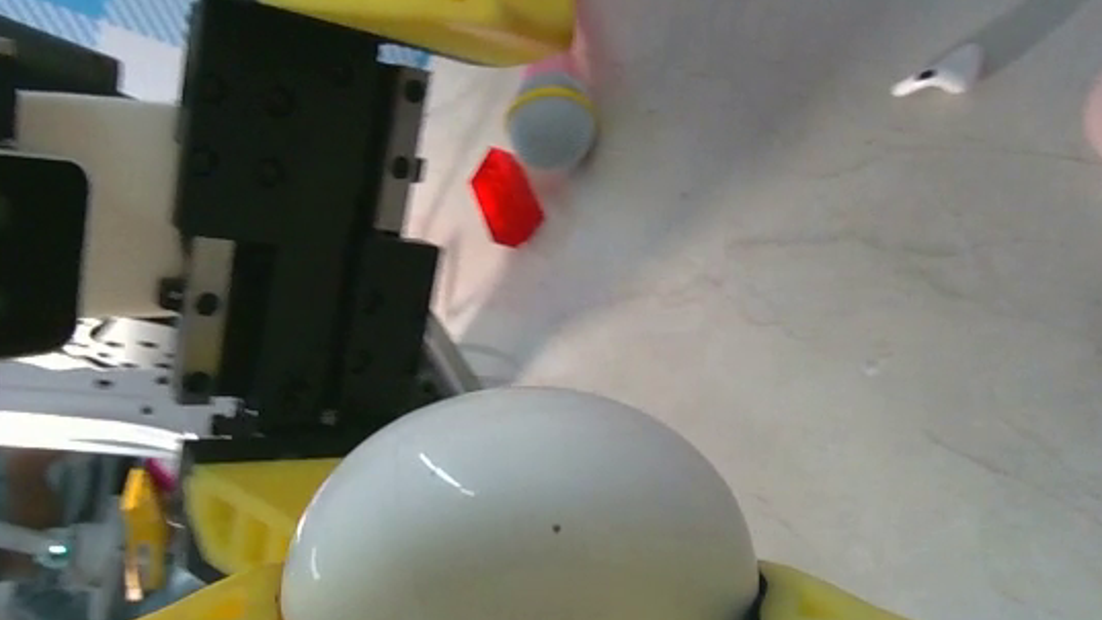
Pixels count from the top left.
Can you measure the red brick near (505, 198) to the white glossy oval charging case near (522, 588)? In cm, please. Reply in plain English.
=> The straight-line distance between the red brick near (505, 198) and the white glossy oval charging case near (522, 588) is 44.2 cm.
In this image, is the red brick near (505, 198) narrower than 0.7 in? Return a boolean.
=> False
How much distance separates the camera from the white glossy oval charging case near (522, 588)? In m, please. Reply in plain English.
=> The white glossy oval charging case near (522, 588) sits 0.071 m from the camera.
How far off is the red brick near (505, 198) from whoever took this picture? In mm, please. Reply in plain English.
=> Along the camera's viewing axis, the red brick near (505, 198) is 502 mm out.
